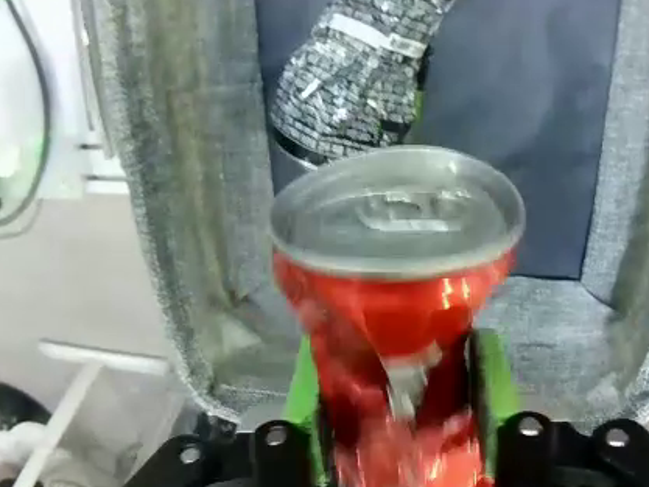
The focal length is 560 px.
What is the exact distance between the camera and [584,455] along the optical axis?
3.80 inches

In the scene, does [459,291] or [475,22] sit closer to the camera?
[459,291]

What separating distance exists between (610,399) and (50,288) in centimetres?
135.2

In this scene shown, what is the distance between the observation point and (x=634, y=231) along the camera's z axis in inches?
9.69

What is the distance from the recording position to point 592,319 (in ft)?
0.893

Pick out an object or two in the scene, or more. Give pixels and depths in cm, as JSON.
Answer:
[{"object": "Can basket", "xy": [184, 148], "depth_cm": 23.4}, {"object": "crushed black can", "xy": [386, 8], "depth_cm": 19.0}, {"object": "red can", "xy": [399, 335], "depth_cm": 12.3}]

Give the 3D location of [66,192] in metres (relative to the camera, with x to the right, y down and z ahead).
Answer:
(-0.238, -0.045, 0.482)

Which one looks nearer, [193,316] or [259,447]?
[259,447]

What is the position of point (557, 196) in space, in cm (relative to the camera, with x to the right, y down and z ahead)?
(11.2, -2.2, 25.5)

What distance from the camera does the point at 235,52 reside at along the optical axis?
24.3cm

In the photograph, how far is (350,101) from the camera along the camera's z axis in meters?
0.207

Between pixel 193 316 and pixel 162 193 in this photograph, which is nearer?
pixel 162 193

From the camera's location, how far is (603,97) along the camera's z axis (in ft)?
0.743

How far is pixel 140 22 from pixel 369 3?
0.272 ft

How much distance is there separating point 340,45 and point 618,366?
20.0 cm

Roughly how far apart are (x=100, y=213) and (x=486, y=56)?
1115mm

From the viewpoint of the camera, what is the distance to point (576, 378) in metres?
0.261

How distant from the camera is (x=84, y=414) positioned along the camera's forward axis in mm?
1307
